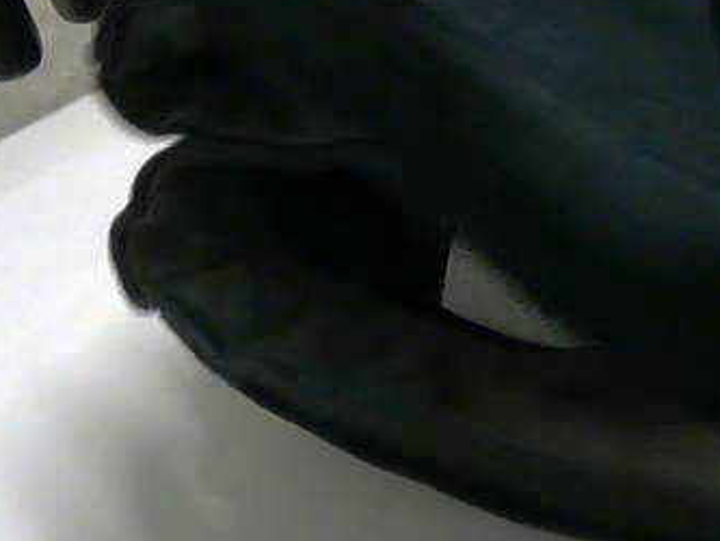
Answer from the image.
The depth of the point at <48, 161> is 500 millimeters.
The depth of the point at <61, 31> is 633 millimeters.
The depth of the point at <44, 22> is 625 millimeters.
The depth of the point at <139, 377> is 239 millimeters.
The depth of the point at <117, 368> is 247 millimeters.
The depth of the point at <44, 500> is 202 millimeters.
